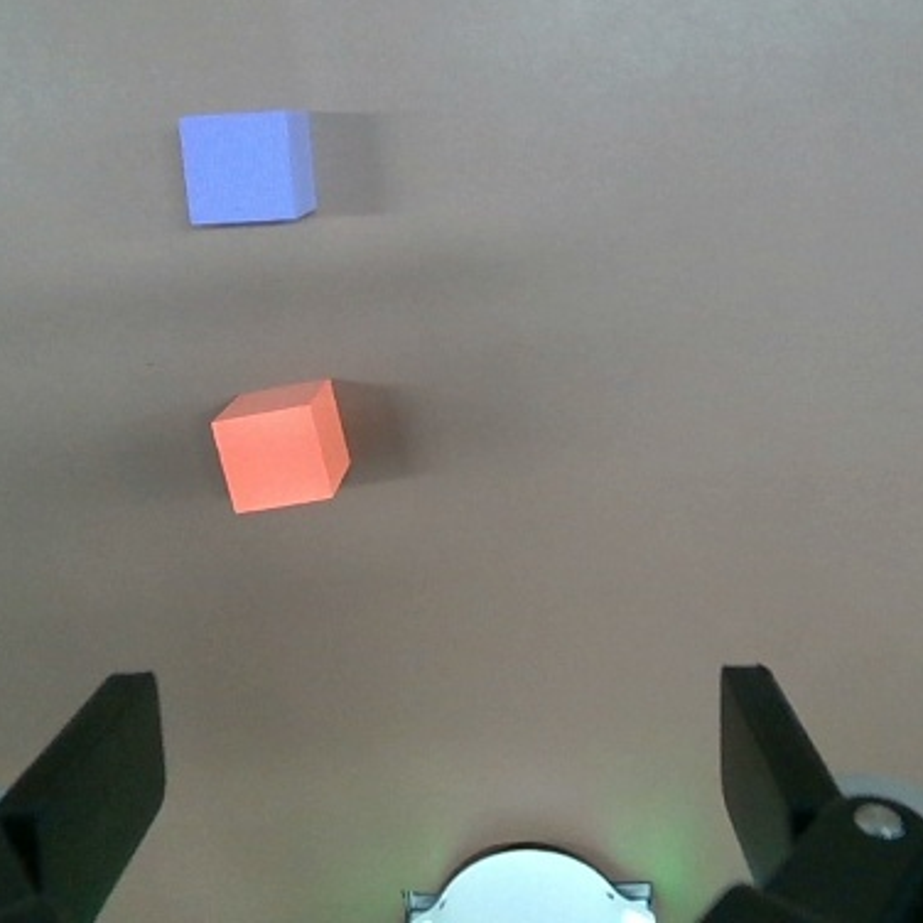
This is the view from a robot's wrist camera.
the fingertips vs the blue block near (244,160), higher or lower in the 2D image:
lower
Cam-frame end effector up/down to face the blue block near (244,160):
up
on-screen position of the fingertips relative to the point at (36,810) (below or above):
above
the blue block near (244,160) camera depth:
54 cm
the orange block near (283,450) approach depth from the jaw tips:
42 cm
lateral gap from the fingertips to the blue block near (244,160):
left 13 cm
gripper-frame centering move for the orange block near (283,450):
left 12 cm / down 6 cm
